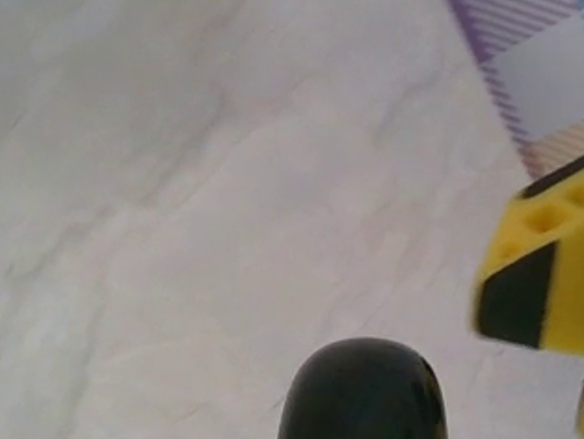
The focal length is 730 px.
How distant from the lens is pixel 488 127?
1.933 ft

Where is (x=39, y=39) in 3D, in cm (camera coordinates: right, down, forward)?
(-9.8, -7.0, 30.0)

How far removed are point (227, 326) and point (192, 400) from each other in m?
0.039

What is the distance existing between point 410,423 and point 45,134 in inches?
9.49

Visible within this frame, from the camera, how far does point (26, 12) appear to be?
301mm

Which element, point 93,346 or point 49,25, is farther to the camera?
point 49,25

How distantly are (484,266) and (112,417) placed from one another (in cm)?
15.8

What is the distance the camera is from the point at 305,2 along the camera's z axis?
45.3 centimetres

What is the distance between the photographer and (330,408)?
0.077 meters

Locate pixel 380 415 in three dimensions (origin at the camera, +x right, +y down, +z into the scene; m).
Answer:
(0.009, 0.021, 0.076)

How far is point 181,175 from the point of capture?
0.329 metres

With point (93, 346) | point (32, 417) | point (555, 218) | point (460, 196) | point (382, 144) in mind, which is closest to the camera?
point (555, 218)

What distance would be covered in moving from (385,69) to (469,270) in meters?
0.147

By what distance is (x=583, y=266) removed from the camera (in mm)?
170

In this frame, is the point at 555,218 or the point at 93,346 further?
the point at 93,346

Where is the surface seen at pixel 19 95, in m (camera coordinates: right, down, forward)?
(-0.101, -0.045, 0.285)

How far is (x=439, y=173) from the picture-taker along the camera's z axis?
0.503m

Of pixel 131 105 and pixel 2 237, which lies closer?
pixel 2 237

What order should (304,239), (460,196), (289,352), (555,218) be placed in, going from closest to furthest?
1. (555,218)
2. (289,352)
3. (304,239)
4. (460,196)

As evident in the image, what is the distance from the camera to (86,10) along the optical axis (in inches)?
12.75

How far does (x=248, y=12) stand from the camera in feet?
1.330

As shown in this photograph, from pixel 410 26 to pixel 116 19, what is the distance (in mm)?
272

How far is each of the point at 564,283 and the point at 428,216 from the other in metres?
0.305
